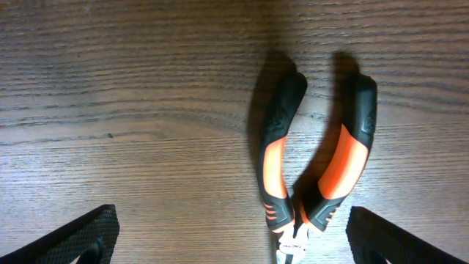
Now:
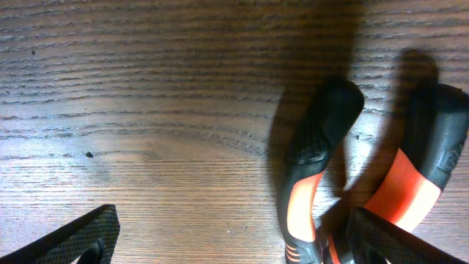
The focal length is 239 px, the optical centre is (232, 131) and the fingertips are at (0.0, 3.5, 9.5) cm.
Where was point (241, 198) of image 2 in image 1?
[229, 170]
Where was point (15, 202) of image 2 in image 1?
[42, 182]
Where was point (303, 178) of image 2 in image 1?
[272, 142]
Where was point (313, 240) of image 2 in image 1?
[284, 198]
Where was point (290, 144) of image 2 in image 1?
[263, 121]
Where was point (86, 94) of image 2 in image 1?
[113, 87]
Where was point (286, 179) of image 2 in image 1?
[260, 146]
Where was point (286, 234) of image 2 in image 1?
[264, 193]
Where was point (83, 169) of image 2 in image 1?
[104, 149]
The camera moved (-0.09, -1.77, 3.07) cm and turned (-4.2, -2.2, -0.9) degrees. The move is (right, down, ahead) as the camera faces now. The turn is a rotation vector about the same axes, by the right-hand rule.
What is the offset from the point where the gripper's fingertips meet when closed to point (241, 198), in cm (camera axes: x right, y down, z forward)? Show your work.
In image 1: (229, 170)
Lens distortion: small
With the camera's turn undone = (229, 170) rotated by (4.2, 2.2, 0.9) degrees = (238, 152)
Parallax in y = 152 − 198 = -46 px
Pixels from centre = 152 − 131 = 21 px
Depth = (focal length × move down − pixels from centre × move ahead) ÷ parallax = (239 × (-1.77) − 21 × 3.07) ÷ (-46) = (-423.03 − 64.47) ÷ (-46) = -487.5 ÷ (-46) = 10.6 cm
Right of the camera = (x − centre x) × depth ÷ focal length = (241 − 232) × 10.6 ÷ 239 = 0.4 cm
Down from the camera = (y − centre y) × depth ÷ focal length = (198 − 131) × 10.6 ÷ 239 = 3.0 cm
Offset = (right, down, depth) − fingertips = (0.4, 3.0, 10.6) − (0.0, 3.5, 9.5) = (0.4, -0.5, 1.1) cm
Between the fingers? maybe
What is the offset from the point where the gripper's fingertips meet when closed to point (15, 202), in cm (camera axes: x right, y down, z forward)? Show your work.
In image 1: (42, 182)
Lens distortion: small
With the camera's turn undone = (42, 182) rotated by (4.2, 2.2, 0.9) degrees = (58, 160)
Parallax in x = 58 − 15 = 43 px
Pixels from centre = 58 − 232 = -174 px
Depth = (focal length × move right − pixels from centre × move ahead) ÷ parallax = (239 × (-0.09) − (-174) × 3.07) ÷ 43 = (-21.51 − (-534.18)) ÷ 43 = 512.67 ÷ 43 = 11.9 cm
Right of the camera = (x − centre x) × depth ÷ focal length = (15 − 232) × 11.9 ÷ 239 = -10.8 cm
Down from the camera = (y − centre y) × depth ÷ focal length = (202 − 131) × 11.9 ÷ 239 = 3.5 cm
Offset = (right, down, depth) − fingertips = (-10.8, 3.5, 11.9) − (0.0, 3.5, 9.5) = (-10.8, 0.0, 2.4) cm
Between the fingers? no
